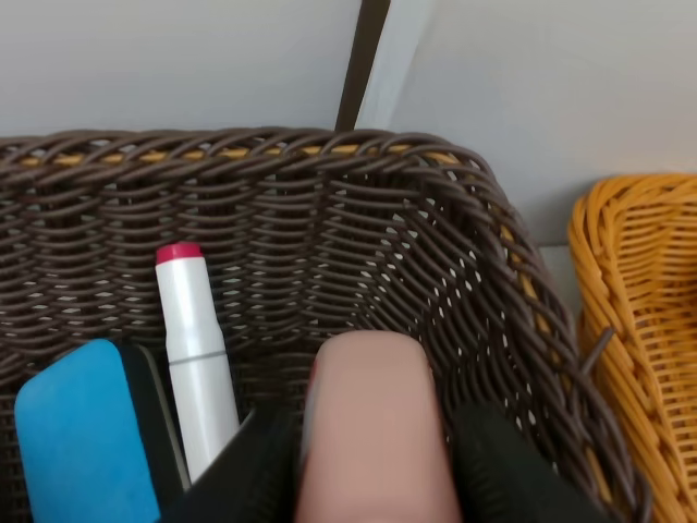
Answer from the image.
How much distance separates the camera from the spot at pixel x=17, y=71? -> 23.3 cm.
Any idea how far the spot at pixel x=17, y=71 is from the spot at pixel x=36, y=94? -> 1.1 cm.
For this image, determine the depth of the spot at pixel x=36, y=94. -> 24.2 cm.
